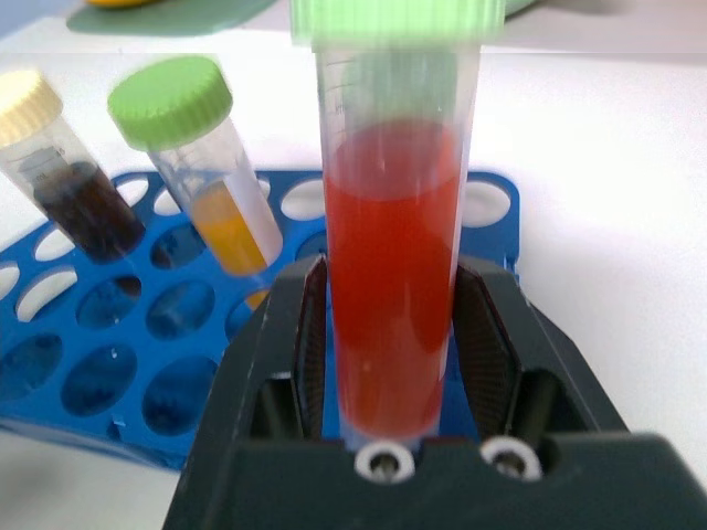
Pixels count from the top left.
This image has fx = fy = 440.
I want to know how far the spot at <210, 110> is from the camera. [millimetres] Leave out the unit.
123

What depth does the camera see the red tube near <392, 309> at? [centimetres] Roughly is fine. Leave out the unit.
9

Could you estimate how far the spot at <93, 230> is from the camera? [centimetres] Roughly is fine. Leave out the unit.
18

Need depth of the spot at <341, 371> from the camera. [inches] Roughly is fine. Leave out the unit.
4

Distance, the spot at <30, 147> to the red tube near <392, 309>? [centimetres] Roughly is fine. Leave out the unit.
14

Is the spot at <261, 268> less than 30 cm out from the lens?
Yep.

